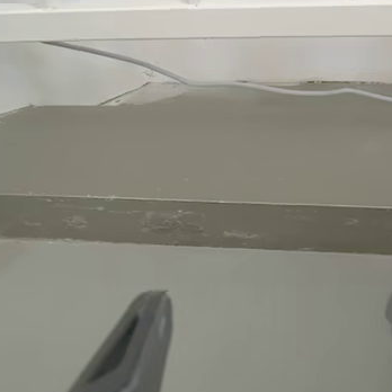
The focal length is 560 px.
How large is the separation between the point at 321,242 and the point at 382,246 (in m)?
0.074

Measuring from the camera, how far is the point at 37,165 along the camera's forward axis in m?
0.812

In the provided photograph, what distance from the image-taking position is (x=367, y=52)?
34.70 inches

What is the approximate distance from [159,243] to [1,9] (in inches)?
14.36

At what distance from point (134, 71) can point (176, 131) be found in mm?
250

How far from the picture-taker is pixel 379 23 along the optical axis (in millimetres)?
637

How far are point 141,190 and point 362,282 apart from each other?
0.987 feet

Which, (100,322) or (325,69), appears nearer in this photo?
(100,322)

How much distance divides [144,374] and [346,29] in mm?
631

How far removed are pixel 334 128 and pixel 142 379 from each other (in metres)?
0.740

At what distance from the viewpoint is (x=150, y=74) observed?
1.028 meters

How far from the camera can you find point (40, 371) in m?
0.610

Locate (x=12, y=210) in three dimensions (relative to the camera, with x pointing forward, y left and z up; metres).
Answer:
(0.777, 0.245, -0.021)

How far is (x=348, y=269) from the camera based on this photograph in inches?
25.64

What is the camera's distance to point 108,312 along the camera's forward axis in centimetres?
66.2

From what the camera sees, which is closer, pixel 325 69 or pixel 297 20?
pixel 297 20

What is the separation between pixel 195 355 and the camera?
589mm

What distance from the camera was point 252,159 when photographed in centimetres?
74.7

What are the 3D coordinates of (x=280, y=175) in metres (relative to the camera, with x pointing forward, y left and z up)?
(0.707, -0.110, 0.026)

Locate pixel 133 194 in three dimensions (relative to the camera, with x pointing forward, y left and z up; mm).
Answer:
(720, 77, 1)

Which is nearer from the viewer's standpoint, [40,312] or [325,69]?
[40,312]
